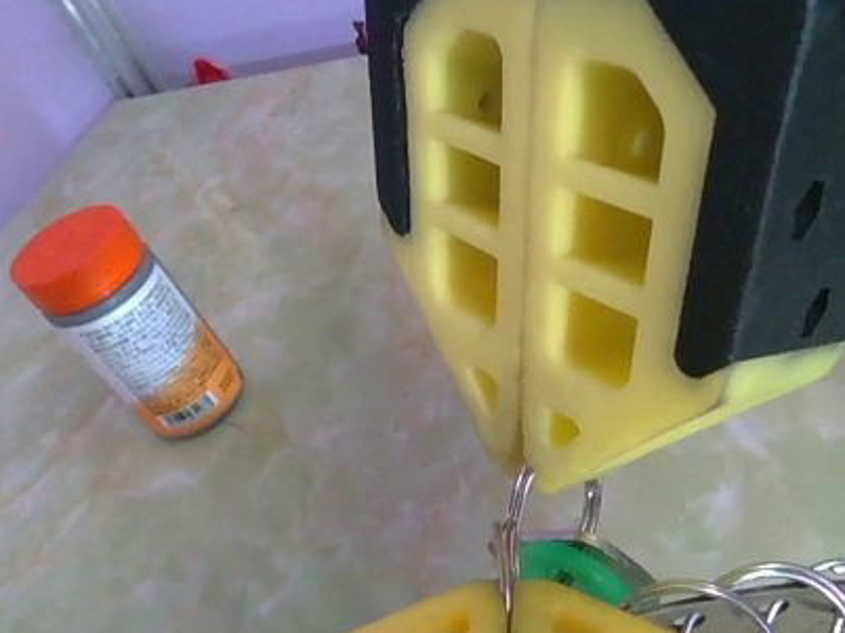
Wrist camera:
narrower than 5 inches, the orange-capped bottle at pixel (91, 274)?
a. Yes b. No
a.
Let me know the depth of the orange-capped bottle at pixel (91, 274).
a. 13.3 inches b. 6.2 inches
a.
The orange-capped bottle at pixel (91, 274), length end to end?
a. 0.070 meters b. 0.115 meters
b.
